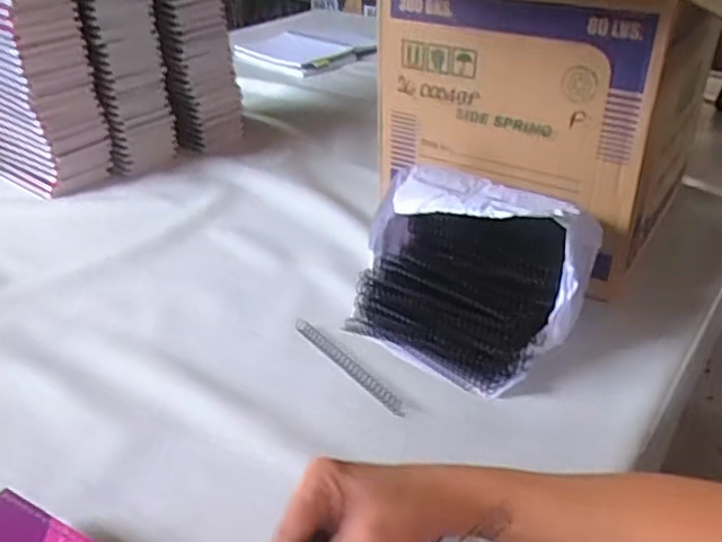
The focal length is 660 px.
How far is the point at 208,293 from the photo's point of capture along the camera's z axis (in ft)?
2.302

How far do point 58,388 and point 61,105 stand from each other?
406 millimetres

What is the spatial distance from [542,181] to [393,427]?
27.7cm

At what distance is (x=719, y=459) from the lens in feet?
4.655

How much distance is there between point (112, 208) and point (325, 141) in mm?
329

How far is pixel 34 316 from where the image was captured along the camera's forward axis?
0.657m

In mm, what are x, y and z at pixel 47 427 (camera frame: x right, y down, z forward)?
(-250, 125, 541)

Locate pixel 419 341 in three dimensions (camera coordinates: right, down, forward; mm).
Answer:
(52, 63, 586)

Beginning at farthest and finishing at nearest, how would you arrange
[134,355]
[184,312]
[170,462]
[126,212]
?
1. [126,212]
2. [184,312]
3. [134,355]
4. [170,462]

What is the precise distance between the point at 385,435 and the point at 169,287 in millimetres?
310

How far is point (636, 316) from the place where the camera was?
2.173 feet

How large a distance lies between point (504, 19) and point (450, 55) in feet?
0.218

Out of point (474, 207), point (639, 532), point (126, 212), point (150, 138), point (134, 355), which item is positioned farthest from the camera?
point (150, 138)

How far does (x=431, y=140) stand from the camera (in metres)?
0.673

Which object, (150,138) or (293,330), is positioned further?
(150,138)

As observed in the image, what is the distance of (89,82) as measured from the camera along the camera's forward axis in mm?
840

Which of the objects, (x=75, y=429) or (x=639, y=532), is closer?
(x=639, y=532)

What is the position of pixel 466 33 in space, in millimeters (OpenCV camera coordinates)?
(95, -214, 593)

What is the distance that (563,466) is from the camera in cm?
49.4

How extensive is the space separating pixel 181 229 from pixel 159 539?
0.420 metres

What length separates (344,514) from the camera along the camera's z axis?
342 millimetres

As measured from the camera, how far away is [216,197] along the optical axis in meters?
0.860

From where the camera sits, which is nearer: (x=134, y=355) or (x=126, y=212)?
(x=134, y=355)
